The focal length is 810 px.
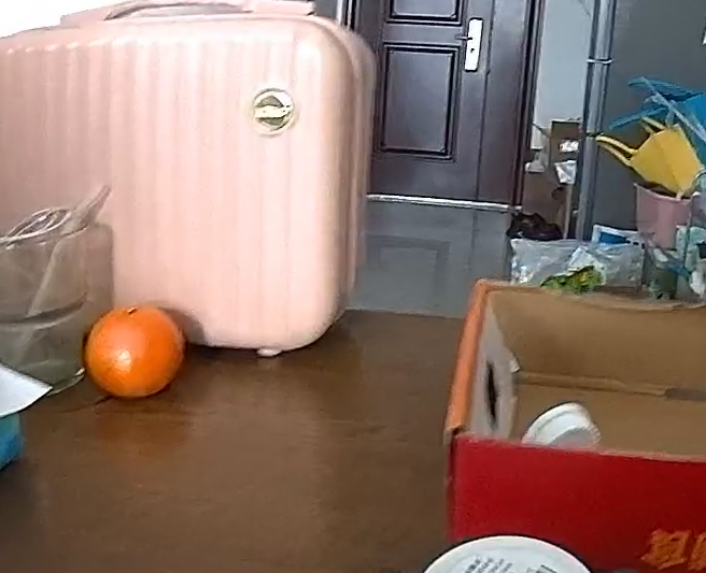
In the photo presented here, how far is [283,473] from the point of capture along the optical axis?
16.92 inches

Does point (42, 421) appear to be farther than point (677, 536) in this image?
Yes

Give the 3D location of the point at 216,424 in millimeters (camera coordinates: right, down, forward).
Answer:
(-85, 82, 486)

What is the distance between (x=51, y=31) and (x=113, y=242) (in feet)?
0.532

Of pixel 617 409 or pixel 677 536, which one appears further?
pixel 617 409

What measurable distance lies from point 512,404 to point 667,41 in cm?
276.8

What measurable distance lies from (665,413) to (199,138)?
361mm

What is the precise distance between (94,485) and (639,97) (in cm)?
280.4

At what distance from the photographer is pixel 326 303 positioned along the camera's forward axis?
0.561m

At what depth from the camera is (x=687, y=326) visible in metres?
0.511

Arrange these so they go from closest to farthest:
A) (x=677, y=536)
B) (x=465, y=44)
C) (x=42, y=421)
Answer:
(x=677, y=536) < (x=42, y=421) < (x=465, y=44)

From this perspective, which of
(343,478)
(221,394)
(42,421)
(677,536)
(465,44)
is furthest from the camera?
(465,44)

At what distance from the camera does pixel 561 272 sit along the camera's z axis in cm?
277.8

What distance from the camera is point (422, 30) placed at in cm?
470.6

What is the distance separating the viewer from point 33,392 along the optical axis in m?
0.405

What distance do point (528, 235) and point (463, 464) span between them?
375.1 cm

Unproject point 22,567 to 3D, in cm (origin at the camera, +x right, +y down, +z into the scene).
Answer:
(-16.3, 12.5, 34.4)

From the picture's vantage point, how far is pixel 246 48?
1.665ft

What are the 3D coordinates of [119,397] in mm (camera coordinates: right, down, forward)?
(-156, 69, 515)

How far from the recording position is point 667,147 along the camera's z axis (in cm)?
255.3

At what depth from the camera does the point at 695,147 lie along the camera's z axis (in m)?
2.482

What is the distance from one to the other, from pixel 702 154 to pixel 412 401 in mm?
2283

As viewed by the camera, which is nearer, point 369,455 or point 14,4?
point 369,455
